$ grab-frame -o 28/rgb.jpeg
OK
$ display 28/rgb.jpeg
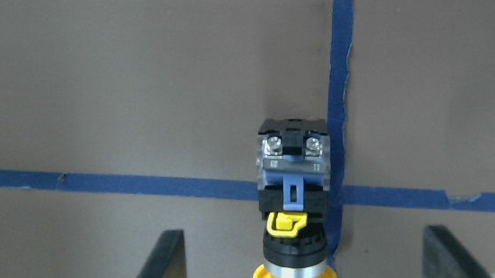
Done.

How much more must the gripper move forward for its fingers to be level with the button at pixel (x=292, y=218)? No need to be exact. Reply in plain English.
Around 12 millimeters forward.
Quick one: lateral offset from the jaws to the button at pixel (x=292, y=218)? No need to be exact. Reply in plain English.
Should be 3 millimeters to the left.
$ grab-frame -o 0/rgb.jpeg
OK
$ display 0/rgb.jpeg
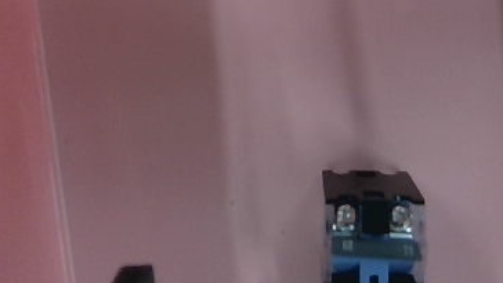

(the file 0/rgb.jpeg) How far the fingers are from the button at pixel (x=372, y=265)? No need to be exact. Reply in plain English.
Around 27 millimeters, I'd say.
